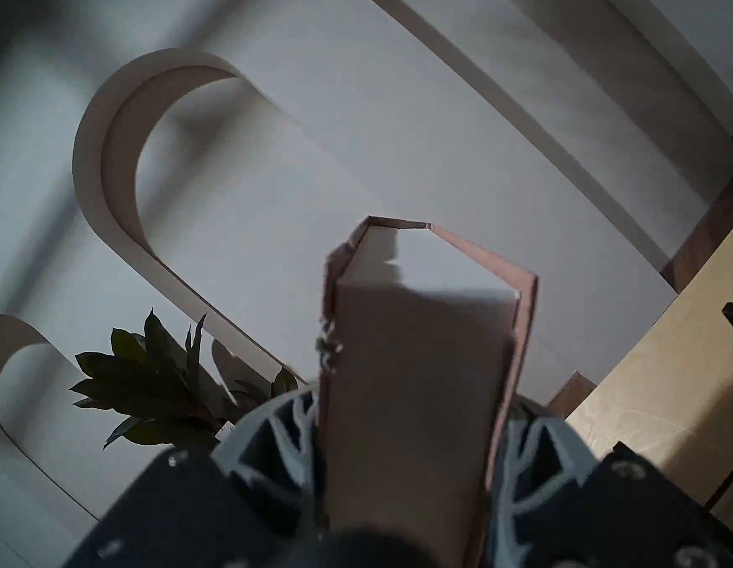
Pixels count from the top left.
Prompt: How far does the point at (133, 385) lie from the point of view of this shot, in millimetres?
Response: 1245 millimetres

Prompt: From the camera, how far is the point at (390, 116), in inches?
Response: 54.4 inches

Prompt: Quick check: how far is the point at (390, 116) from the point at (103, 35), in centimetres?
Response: 113.3 centimetres

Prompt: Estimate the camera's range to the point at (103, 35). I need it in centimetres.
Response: 137.3 centimetres

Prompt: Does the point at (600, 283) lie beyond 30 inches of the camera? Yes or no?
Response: yes

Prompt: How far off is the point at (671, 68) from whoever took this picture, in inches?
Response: 58.0 inches

